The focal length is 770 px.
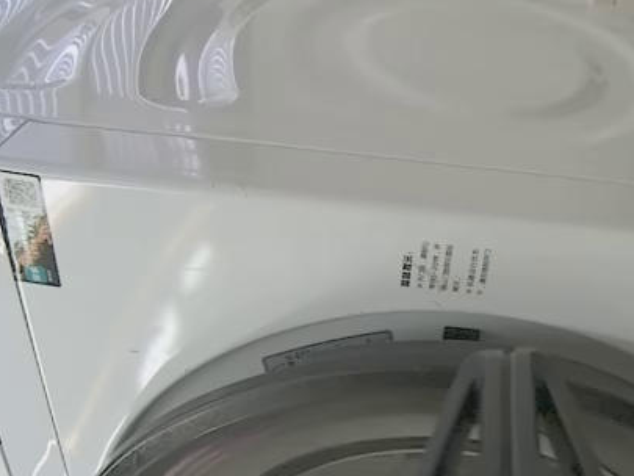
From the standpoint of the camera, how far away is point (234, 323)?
1.516 ft

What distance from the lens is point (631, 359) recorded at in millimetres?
425

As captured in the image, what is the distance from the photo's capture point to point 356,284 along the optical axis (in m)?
0.43

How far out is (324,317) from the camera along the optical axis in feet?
1.47

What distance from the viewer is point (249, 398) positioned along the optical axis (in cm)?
44.7

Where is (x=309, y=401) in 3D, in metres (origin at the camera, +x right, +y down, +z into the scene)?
(-0.005, 0.092, 0.439)

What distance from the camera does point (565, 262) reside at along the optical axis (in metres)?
0.41

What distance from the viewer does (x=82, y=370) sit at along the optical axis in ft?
1.60

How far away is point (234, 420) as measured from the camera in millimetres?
450

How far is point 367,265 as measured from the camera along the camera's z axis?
42.7 cm
